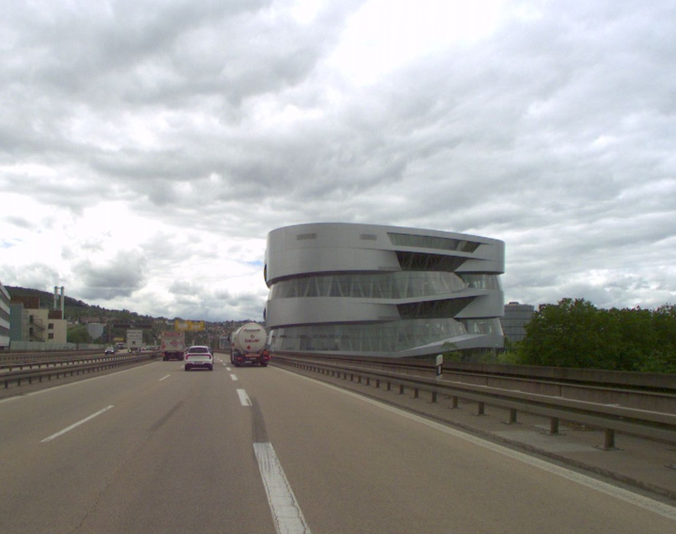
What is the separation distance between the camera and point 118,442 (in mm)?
8554

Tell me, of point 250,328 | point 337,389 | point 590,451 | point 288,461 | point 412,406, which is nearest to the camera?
point 288,461

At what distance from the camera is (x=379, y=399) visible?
656 inches

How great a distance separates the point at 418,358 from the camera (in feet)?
64.0

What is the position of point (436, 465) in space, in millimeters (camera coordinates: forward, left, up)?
(7487, -1200, -2514)

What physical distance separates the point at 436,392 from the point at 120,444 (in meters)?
8.86

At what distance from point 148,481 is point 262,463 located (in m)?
1.64

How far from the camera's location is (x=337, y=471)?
23.0ft

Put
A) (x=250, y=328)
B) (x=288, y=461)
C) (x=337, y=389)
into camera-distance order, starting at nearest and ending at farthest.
(x=288, y=461) → (x=337, y=389) → (x=250, y=328)

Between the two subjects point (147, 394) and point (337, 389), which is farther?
point (337, 389)

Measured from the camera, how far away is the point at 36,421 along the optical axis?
1080 centimetres

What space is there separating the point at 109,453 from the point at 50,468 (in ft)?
3.66

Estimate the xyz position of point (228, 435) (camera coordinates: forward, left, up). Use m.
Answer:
(9.61, 1.93, -2.89)

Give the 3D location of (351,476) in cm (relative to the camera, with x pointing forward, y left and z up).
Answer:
(665, -13, -243)

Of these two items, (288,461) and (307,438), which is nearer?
(288,461)

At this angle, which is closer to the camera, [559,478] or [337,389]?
[559,478]

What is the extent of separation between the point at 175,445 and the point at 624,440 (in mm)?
6711

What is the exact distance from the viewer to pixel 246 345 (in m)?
42.4

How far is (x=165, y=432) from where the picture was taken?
972cm

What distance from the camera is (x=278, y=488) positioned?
19.7ft

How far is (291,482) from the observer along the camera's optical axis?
20.5 feet

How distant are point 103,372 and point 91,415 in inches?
874

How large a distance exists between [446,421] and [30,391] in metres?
14.6
